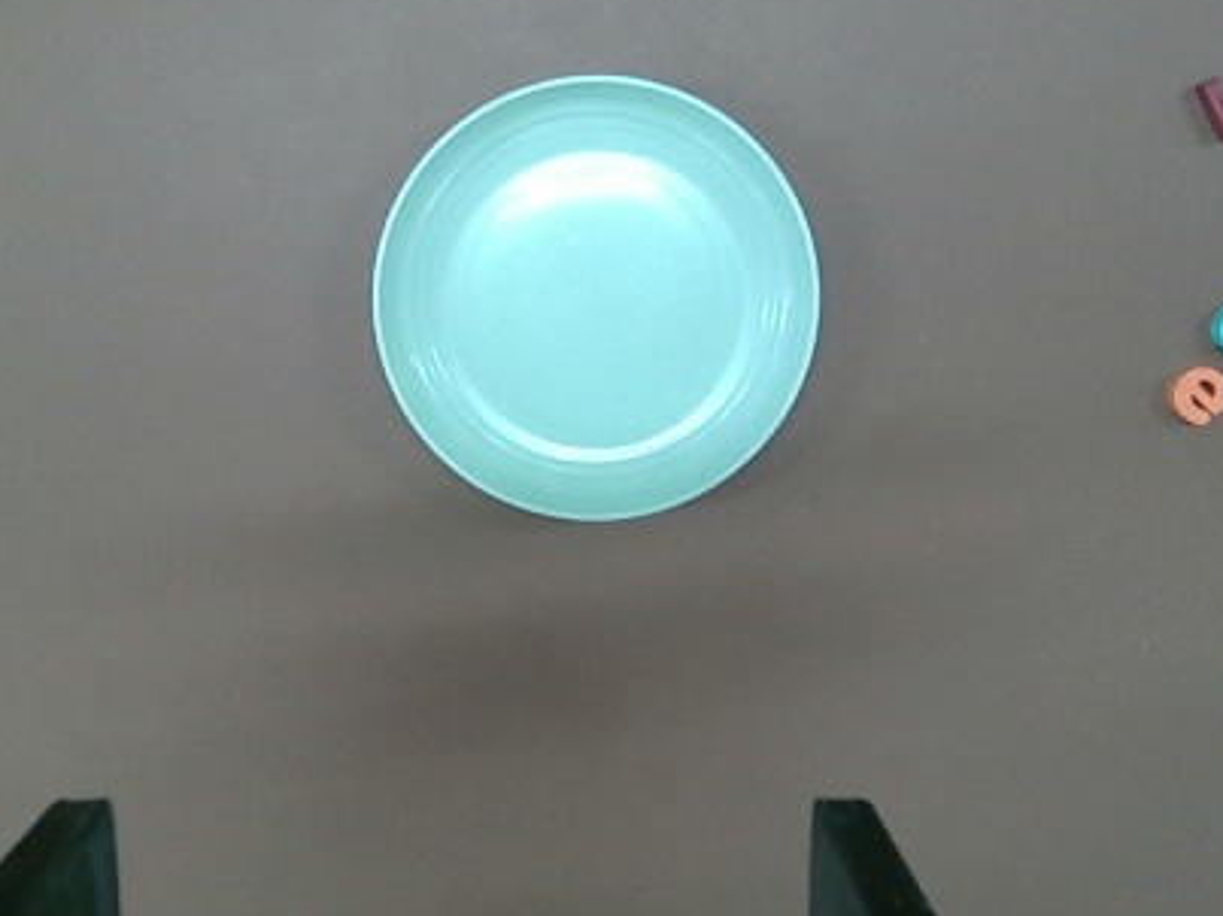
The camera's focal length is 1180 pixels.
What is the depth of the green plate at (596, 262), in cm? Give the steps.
True size ≈ 19.6 cm
Edge pixels: (374, 297), (817, 297)
Size in pixels = 817 − 374 = 443 px
Distance from the camera = focal length × true size ÷ size in pixels = 1180 × 19.6 ÷ 443 = 52.2 cm
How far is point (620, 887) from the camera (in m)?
0.58
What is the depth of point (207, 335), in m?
0.55
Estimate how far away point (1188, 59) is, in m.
0.53
